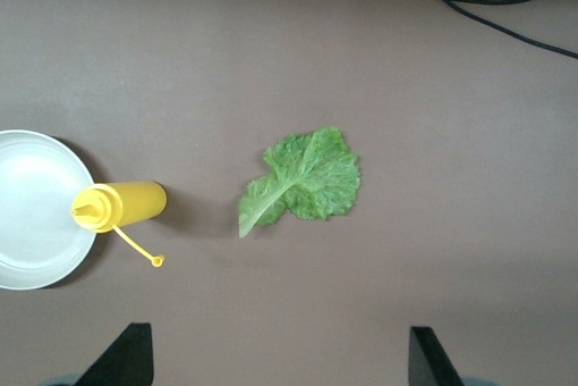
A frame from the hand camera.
Query: How far in front of the end effector tip, along its axis, is the yellow squeeze bottle (m)? Answer in JSON.
Result: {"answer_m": 0.250}
Query: Going 0.85 m along the direction the fingers point: short of the lettuce leaf still? Answer in JSON.
Result: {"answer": false}
Query: Tell me whether the hand should shift up or down, as the wrist camera sees it, to point at the lettuce leaf. Answer in JSON.
Result: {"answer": "up"}
Query: How far to the side of the end effector does the lettuce leaf lie (m)? Answer in JSON. Count right as positive.
Result: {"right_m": 0.016}
